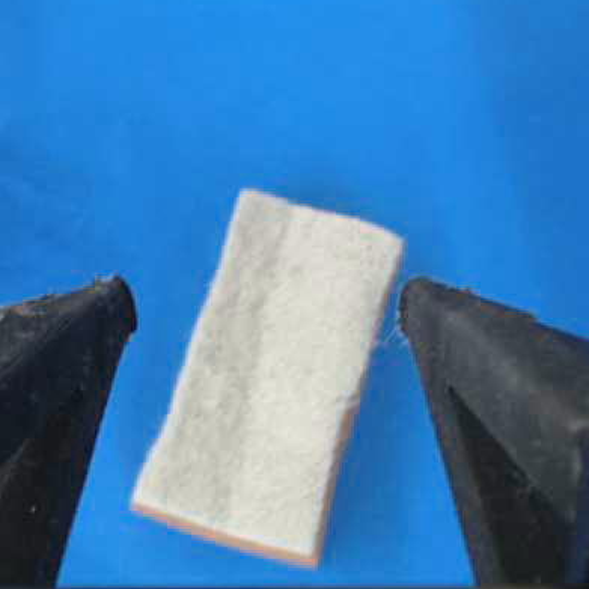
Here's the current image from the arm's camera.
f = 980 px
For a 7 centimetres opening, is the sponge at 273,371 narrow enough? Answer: Yes.
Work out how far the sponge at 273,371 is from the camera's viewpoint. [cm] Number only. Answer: 30.2
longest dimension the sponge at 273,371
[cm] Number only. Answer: 11.0
